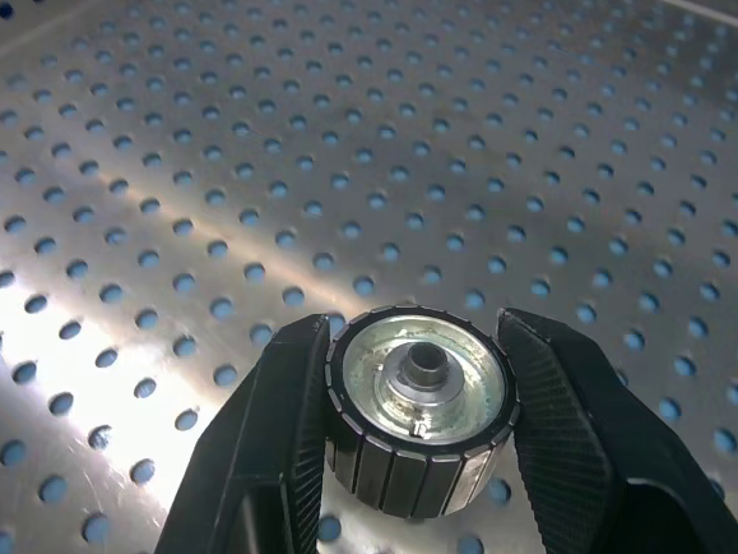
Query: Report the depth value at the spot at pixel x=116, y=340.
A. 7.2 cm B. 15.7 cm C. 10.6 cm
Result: B
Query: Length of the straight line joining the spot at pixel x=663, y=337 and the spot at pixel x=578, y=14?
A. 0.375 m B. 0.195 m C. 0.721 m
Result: B
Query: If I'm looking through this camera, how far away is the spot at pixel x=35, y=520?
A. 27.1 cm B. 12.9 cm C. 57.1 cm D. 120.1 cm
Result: B
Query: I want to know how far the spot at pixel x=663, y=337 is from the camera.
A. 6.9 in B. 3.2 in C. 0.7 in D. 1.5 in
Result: A
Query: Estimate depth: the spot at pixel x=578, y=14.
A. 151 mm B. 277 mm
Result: B
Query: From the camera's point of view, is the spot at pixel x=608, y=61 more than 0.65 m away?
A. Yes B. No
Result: B
